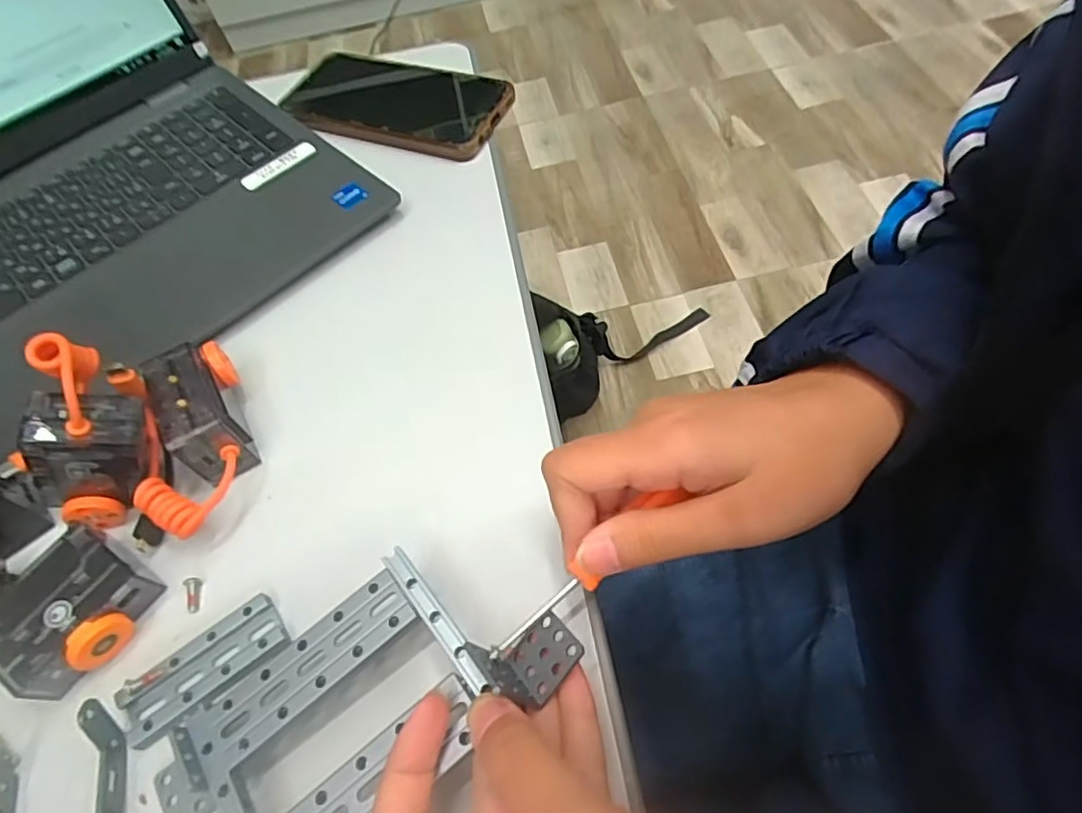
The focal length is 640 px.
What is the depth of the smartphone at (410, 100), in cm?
44.6
